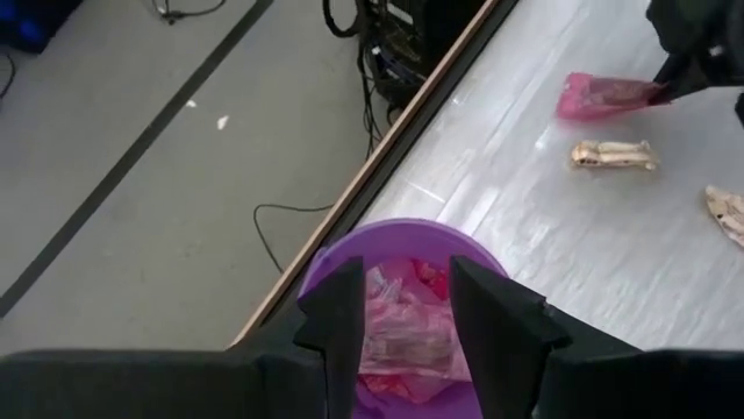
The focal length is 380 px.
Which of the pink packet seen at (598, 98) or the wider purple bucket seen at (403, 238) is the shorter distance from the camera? wider purple bucket
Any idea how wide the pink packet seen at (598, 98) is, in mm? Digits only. 37
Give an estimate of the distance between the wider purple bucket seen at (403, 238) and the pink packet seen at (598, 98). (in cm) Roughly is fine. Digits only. 25
